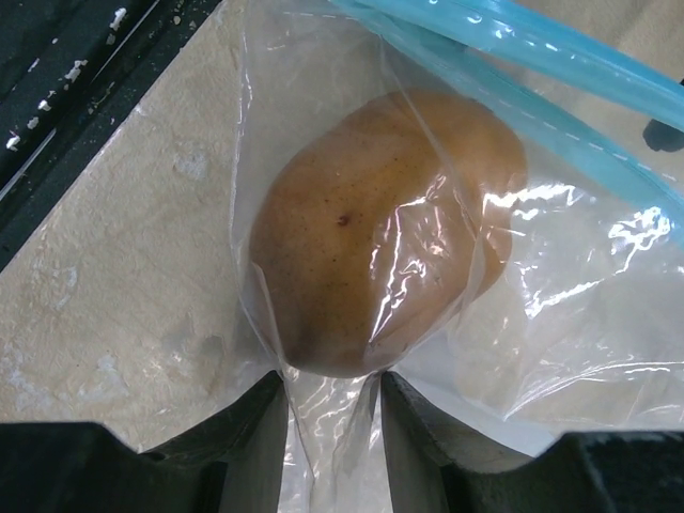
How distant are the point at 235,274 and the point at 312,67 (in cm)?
7.3

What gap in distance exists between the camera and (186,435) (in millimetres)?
87

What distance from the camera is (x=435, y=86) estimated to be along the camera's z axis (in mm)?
159

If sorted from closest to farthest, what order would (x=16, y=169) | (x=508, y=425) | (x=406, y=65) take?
(x=16, y=169) → (x=406, y=65) → (x=508, y=425)

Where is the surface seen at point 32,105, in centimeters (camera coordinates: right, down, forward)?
(-8.8, -4.3, 13.1)

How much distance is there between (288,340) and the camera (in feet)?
0.400

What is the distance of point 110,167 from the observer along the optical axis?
0.467ft

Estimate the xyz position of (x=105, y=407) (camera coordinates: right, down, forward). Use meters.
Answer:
(-0.080, 0.051, 0.155)

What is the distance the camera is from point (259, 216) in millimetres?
122

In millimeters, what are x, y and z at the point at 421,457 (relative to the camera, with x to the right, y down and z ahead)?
(13, 33, 76)

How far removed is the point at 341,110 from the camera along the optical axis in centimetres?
15.6

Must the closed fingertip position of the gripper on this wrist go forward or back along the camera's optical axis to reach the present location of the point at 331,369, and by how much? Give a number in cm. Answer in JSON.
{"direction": "back", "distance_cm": 2.2}

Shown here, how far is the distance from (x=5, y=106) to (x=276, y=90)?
7.7cm

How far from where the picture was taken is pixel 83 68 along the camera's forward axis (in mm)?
133

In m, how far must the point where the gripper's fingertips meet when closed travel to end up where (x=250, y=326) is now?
0.036

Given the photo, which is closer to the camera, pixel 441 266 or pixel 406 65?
pixel 441 266

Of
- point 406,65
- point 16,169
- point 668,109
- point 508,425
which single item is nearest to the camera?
point 668,109

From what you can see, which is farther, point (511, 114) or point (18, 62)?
point (511, 114)

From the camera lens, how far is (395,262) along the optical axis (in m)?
0.113

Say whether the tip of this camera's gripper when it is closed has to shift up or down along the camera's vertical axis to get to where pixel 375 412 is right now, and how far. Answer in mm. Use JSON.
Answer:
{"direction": "down", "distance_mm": 22}

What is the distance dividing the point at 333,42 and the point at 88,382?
13.9 cm

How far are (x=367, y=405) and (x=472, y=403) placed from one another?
0.043 metres

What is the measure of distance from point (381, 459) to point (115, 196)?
138 mm

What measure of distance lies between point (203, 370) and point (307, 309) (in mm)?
66

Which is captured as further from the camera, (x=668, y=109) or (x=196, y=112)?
(x=196, y=112)

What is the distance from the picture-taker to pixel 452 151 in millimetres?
117

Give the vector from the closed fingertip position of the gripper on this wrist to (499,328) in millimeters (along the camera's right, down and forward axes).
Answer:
(63, -10, 33)
